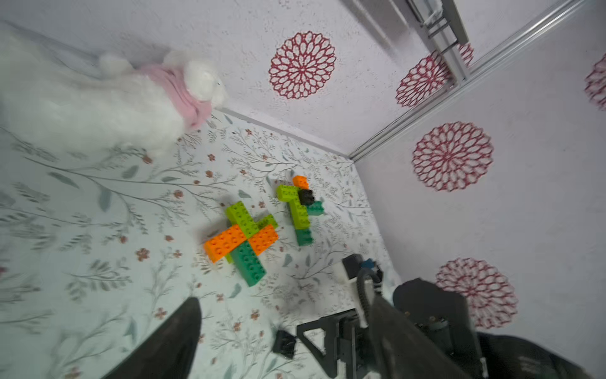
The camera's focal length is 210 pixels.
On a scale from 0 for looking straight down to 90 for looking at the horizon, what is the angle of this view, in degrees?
53°
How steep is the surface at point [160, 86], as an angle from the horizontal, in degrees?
9°
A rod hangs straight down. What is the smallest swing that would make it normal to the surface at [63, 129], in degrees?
62°
